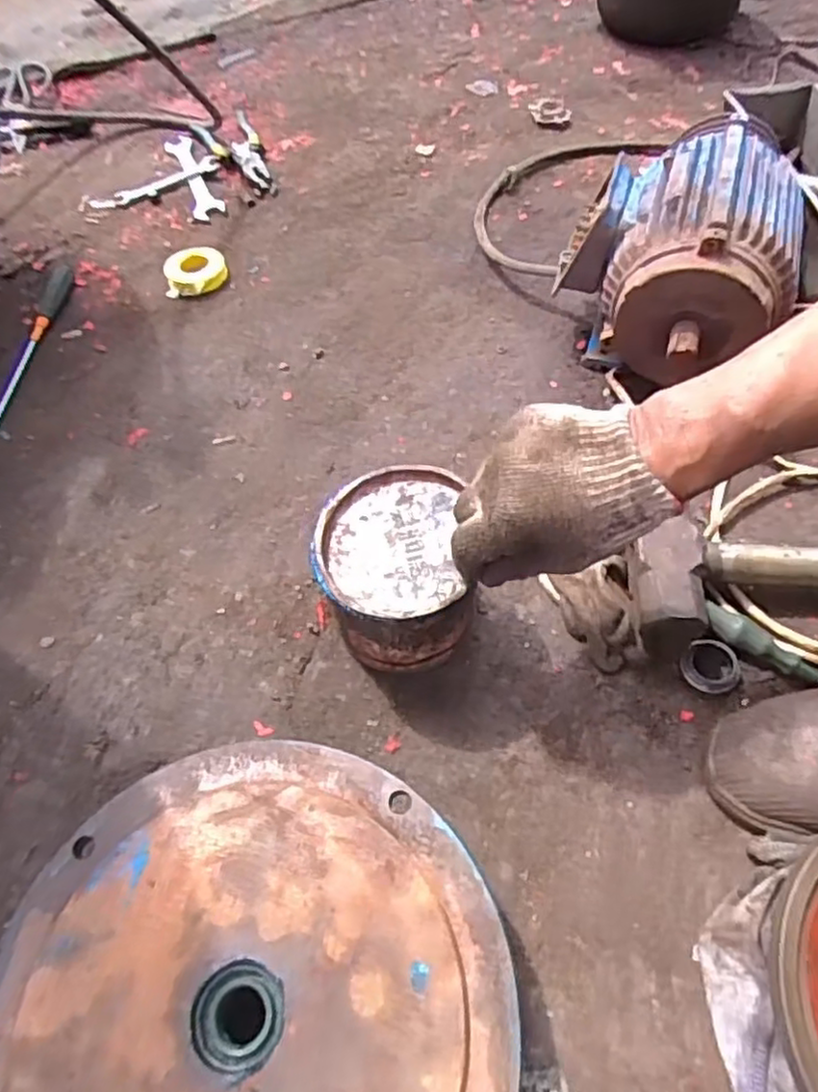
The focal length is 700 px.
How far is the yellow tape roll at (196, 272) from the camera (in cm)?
84.9
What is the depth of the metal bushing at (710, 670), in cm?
53.2
